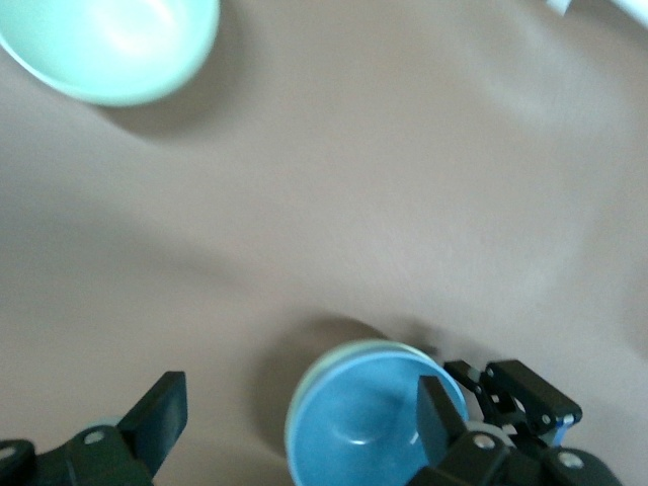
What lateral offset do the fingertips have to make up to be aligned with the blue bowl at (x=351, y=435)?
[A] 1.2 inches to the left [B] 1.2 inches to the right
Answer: B
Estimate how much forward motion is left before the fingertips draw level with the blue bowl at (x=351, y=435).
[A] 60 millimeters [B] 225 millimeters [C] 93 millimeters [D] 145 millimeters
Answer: D
